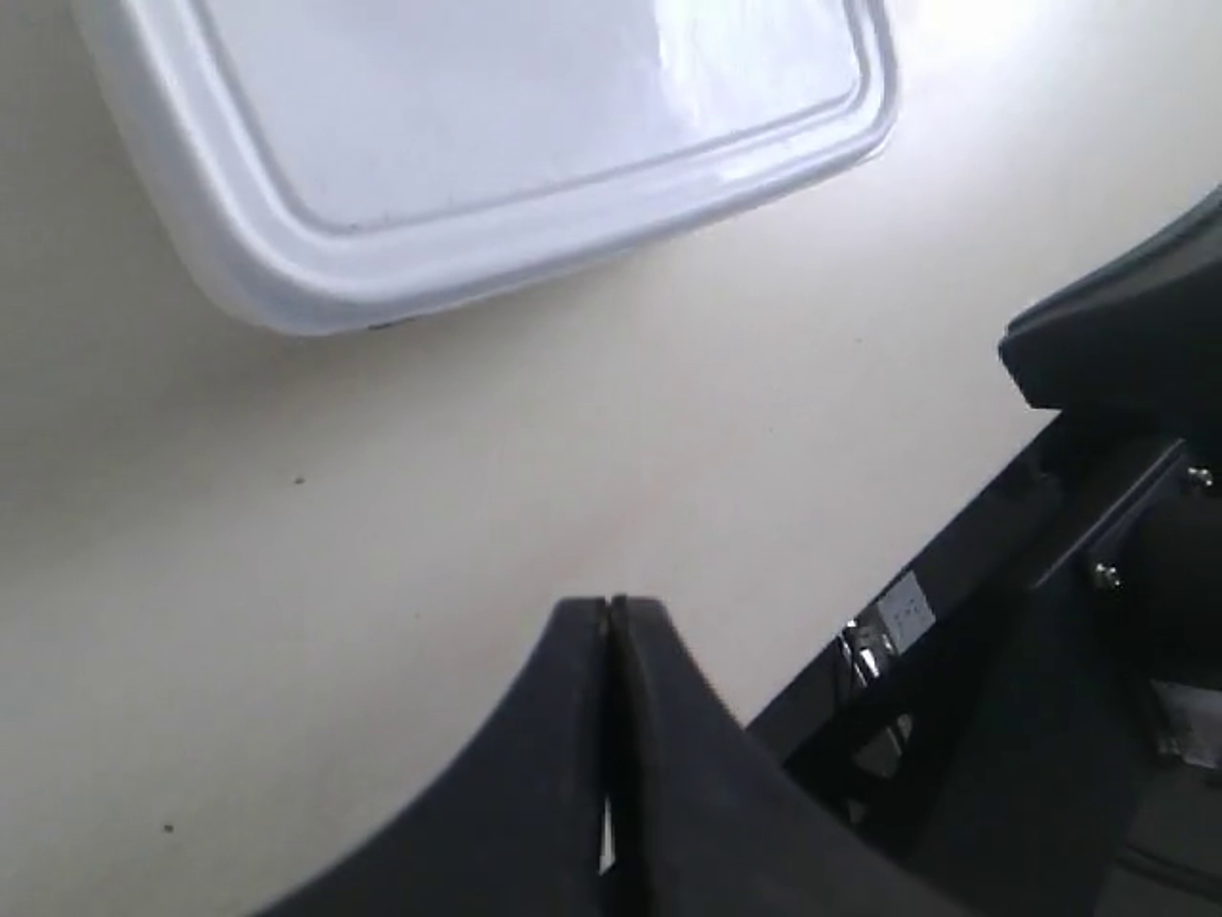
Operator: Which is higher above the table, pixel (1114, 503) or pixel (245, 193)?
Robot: pixel (245, 193)
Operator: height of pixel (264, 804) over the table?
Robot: around 0.0 inches
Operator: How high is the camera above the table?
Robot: around 9.2 inches
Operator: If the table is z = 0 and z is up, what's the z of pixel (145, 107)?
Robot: around 2.6 inches
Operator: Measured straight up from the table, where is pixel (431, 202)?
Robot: around 2.6 inches
